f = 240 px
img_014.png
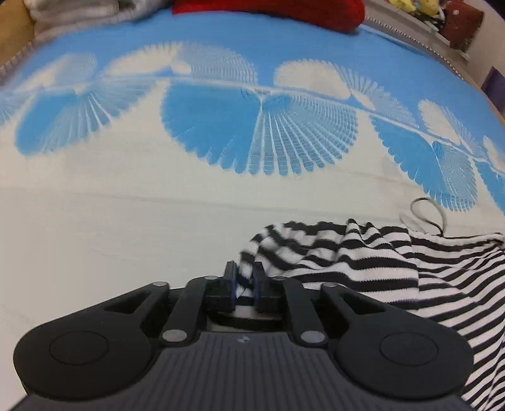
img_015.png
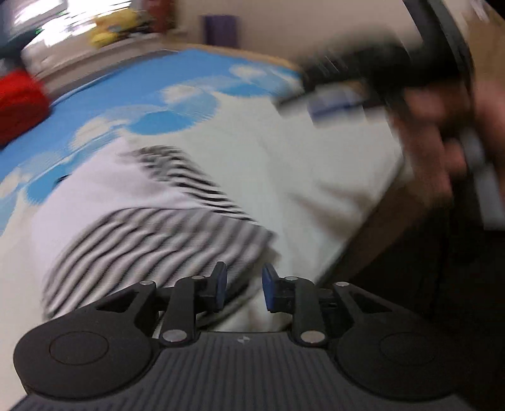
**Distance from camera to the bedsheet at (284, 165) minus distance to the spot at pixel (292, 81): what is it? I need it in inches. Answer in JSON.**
{"estimate_in": -11.9}

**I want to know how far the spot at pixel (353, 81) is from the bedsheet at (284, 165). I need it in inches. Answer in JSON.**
{"estimate_in": 10.9}

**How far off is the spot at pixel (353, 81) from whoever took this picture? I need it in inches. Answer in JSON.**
{"estimate_in": 5.3}

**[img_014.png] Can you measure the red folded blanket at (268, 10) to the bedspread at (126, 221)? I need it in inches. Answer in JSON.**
{"estimate_in": 25.9}

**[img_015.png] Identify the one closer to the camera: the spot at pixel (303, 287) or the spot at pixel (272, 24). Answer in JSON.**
{"estimate": "spot at pixel (303, 287)"}

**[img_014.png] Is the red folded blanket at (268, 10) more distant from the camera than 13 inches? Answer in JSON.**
{"estimate": true}

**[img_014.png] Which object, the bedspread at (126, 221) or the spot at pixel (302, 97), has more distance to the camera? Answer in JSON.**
{"estimate": "spot at pixel (302, 97)"}

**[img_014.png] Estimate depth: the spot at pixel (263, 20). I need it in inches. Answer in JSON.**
{"estimate_in": 18.2}

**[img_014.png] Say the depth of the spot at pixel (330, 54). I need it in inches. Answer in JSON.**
{"estimate_in": 15.5}

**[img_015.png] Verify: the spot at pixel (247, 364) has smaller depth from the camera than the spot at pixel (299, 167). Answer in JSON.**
{"estimate": true}

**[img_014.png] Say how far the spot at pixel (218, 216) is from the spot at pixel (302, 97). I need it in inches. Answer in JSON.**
{"estimate_in": 8.4}

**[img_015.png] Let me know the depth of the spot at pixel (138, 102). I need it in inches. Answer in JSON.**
{"estimate_in": 23.7}

